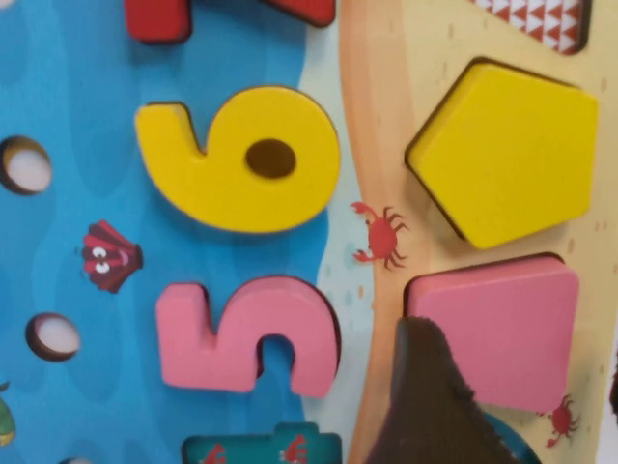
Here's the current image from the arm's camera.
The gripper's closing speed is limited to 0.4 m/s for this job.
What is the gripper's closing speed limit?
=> The closing speed limit is 0.4 m/s.
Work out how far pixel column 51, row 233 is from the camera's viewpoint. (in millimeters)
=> ~127 millimeters.
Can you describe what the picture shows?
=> A close view of a children's puzzle board with chunky number and shape pieces on a printed beach and sea background, with a dark blurry object at the bottom.
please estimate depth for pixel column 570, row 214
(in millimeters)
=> ~116 millimeters.
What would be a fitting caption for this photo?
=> Colorful number and shape pieces sit on a sea-themed puzzle board.
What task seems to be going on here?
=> Handling pieces of a puzzle board
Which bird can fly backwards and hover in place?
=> The hummingbird
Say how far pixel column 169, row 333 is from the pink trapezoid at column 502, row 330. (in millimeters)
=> ~70 millimeters.
